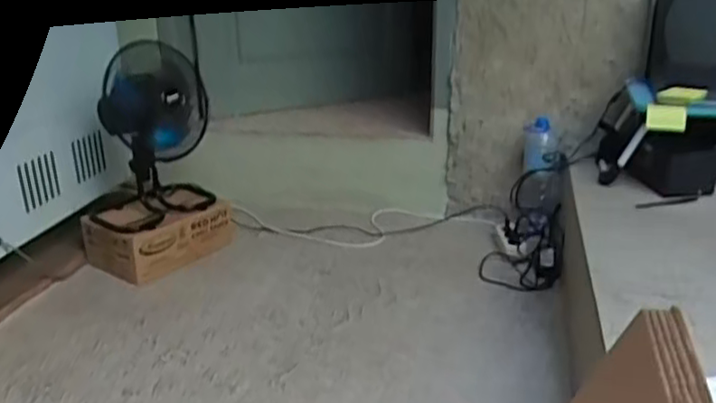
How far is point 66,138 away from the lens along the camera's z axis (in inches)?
58.25

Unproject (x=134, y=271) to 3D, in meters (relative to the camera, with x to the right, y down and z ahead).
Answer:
(-0.506, 0.158, 1.500)

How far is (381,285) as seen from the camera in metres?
1.57

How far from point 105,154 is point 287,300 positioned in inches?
21.63

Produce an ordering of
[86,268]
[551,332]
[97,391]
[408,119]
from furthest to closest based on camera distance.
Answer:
[408,119] → [86,268] → [551,332] → [97,391]

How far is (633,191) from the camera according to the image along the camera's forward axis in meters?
1.54

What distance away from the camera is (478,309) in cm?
153.7

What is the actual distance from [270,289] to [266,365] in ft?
0.91

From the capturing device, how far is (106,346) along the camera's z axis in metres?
1.31

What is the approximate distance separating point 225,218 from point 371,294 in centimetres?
42.2

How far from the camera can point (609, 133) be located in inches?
73.08

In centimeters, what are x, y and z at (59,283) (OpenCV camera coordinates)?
(-67.2, 18.4, 149.1)

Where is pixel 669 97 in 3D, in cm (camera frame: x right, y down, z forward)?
(65.6, -22.0, 139.7)

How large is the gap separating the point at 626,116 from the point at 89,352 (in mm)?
1548

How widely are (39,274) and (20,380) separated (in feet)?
1.08

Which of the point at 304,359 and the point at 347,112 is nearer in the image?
the point at 304,359

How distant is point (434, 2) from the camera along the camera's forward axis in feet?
4.41

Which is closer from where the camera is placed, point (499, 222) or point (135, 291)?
point (135, 291)

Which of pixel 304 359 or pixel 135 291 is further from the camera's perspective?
pixel 135 291

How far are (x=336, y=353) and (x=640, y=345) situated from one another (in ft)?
2.08

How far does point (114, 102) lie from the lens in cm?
140.8

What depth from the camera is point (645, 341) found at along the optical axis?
838mm

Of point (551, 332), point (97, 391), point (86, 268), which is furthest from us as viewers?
point (86, 268)
